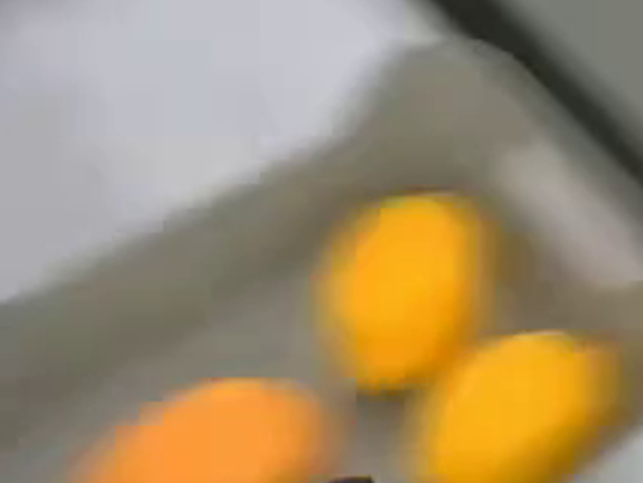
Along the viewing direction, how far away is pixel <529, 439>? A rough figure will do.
27 cm
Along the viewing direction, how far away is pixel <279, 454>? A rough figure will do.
27 cm
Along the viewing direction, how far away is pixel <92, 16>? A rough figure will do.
42 cm
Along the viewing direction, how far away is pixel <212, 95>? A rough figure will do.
40 cm
